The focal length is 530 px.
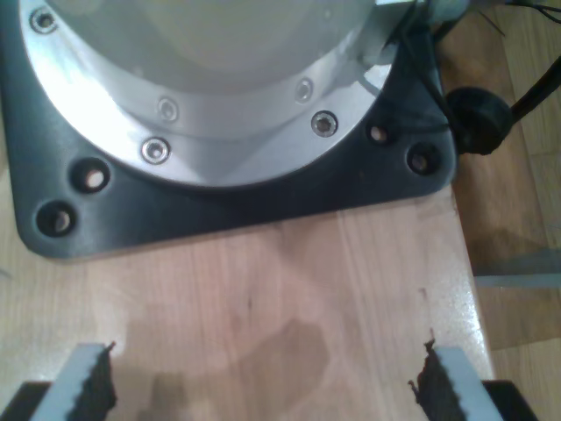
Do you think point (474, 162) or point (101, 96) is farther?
point (474, 162)

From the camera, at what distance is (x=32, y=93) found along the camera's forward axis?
0.559ft

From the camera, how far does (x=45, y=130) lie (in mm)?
171

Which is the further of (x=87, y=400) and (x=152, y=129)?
(x=152, y=129)

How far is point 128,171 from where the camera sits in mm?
162

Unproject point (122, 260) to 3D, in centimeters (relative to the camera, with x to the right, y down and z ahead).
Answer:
(-5.2, 1.5, 17.6)

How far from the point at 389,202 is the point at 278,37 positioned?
11.3 centimetres

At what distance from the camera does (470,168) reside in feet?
3.260

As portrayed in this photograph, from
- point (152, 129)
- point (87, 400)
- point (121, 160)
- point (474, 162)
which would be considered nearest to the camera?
point (87, 400)

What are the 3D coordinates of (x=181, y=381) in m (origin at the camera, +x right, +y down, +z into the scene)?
(-0.032, 0.054, 0.174)

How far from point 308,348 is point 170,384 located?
0.046 metres

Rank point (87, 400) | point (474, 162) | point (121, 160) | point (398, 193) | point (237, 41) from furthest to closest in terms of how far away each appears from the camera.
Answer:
1. point (474, 162)
2. point (398, 193)
3. point (121, 160)
4. point (87, 400)
5. point (237, 41)

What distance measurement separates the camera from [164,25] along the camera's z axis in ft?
0.250

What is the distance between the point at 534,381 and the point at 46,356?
0.976 m

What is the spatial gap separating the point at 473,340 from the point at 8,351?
15.2 cm

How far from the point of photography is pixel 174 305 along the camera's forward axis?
17.6 cm

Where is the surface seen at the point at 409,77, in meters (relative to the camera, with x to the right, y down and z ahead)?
(0.042, -0.045, 0.178)

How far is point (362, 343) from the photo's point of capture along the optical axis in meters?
0.181

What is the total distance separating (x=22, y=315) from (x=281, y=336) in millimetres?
83

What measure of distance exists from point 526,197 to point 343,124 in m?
0.942

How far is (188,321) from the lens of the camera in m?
0.176

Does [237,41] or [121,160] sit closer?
[237,41]

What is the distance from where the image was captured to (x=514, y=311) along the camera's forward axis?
3.171 ft
